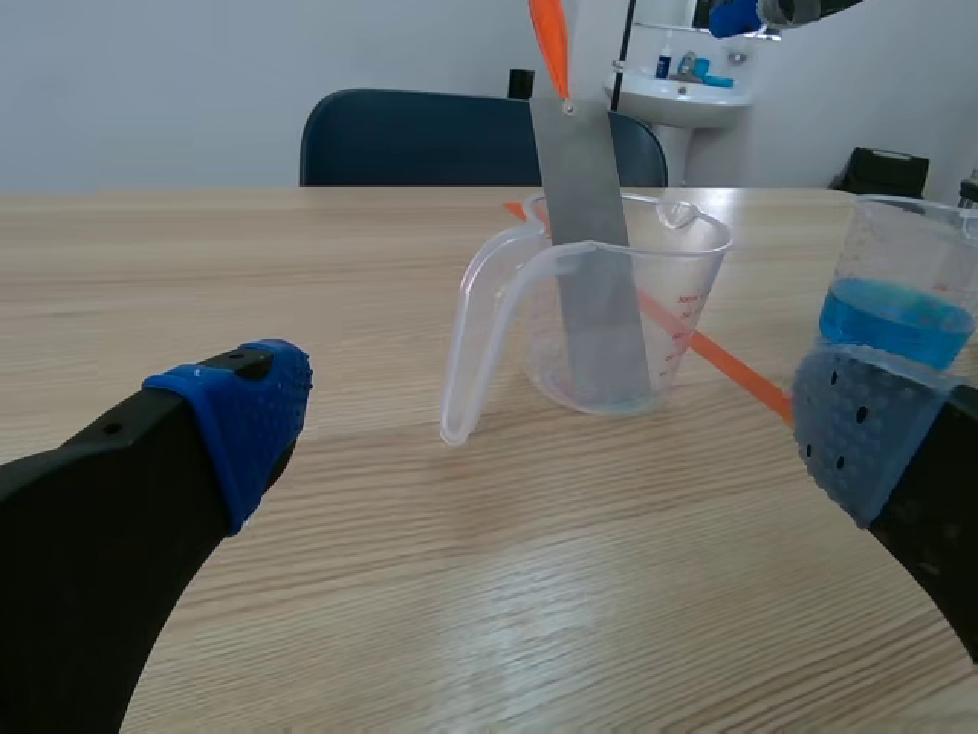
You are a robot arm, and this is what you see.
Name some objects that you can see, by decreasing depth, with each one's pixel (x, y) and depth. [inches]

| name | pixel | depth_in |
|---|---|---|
| white sink | [688, 106] | 78.1 |
| dark blue chair | [361, 136] | 25.8 |
| orange strip | [758, 386] | 12.9 |
| cup with blue liquid | [905, 283] | 12.7 |
| orange strip | [560, 48] | 11.2 |
| clear plastic measuring cup | [607, 329] | 9.8 |

